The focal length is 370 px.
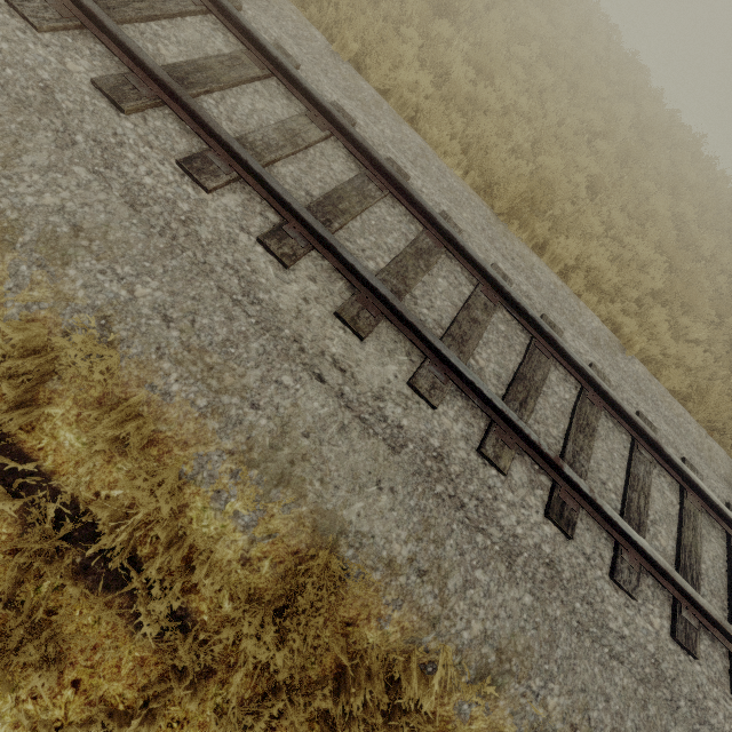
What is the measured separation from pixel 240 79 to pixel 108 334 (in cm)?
329

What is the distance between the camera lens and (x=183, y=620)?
276 cm

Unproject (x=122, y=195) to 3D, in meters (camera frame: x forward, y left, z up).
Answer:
(3.19, 2.12, 1.49)

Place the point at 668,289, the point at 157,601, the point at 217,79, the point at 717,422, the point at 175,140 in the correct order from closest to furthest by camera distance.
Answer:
the point at 157,601 → the point at 175,140 → the point at 217,79 → the point at 717,422 → the point at 668,289

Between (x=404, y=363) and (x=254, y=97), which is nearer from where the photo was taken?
(x=404, y=363)

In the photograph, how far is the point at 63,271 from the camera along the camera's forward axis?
9.18ft

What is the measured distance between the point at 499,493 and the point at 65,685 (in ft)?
11.8

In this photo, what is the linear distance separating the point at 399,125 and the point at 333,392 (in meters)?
4.59

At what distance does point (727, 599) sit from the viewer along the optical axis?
459 centimetres

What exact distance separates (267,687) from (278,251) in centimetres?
354

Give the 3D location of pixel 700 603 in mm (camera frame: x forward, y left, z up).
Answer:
(3992, -3649, -2589)

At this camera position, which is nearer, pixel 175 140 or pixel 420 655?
pixel 420 655

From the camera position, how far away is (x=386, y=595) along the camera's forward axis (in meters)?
3.02

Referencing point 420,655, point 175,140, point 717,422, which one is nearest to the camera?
point 420,655

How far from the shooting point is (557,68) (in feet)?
36.6

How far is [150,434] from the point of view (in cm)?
276

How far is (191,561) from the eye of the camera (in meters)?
2.86

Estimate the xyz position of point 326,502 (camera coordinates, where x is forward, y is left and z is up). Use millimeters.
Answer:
(3008, 324, -1123)

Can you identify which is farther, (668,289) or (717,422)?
(668,289)

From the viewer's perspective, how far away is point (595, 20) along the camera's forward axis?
620 inches

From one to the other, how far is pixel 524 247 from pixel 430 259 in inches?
98.0

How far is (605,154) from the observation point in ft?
31.3

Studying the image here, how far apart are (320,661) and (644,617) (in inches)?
135
